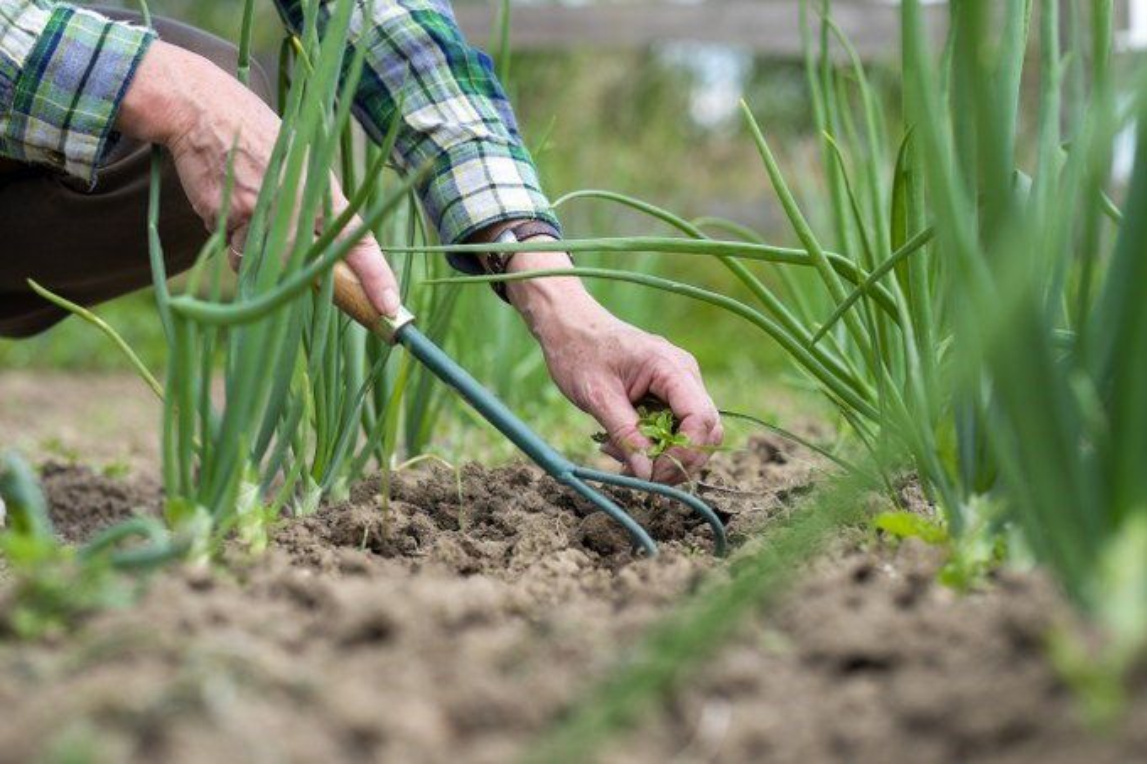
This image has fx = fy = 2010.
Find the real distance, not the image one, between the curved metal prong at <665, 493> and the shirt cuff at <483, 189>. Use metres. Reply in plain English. A straight line from the curved metal prong at <665, 493> to the shirt cuff at <483, 189> would be 0.276 metres long.
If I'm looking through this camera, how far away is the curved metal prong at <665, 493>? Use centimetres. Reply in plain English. The estimated depth of the curved metal prong at <665, 493> from the camera is 115.2 centimetres.
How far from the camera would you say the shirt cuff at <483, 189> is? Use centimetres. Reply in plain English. The shirt cuff at <483, 189> is at a depth of 131.8 centimetres.
